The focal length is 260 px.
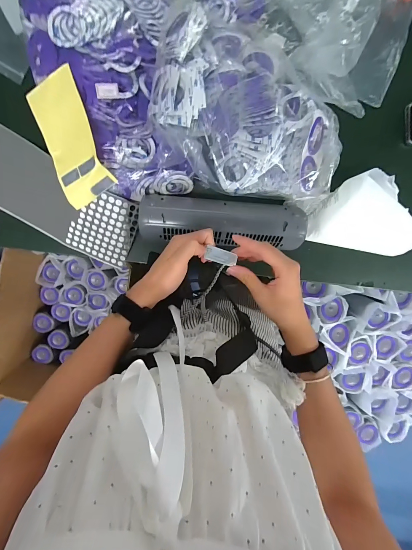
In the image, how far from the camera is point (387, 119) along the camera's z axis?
20.57 inches

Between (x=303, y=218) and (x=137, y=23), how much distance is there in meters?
0.432

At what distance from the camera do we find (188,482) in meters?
0.176

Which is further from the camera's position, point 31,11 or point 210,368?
point 31,11

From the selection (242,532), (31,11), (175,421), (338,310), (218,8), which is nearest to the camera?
(242,532)

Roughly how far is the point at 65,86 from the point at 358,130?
0.549m

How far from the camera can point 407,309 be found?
0.704 meters

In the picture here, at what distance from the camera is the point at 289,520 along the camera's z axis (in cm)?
16.8

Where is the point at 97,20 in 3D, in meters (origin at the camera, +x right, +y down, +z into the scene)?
(-0.176, -0.413, 0.422)

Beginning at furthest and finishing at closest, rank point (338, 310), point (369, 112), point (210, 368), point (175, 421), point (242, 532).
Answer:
point (338, 310) → point (369, 112) → point (210, 368) → point (175, 421) → point (242, 532)

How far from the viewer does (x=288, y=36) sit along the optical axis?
484mm

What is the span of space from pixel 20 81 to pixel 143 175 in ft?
0.993

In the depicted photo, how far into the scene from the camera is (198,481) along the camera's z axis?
18.5 centimetres

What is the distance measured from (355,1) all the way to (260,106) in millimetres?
258

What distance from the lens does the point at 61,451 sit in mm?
194

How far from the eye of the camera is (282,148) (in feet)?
1.474

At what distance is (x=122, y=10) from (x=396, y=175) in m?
0.586

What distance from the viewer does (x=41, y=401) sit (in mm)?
272

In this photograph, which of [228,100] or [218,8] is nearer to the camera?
[228,100]

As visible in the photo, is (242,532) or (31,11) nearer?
(242,532)

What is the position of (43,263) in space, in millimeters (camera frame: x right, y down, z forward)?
(-583, -40, 927)

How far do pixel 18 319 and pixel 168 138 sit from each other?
828mm

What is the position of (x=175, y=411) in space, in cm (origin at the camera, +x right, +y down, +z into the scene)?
(-2.4, 10.7, 20.3)
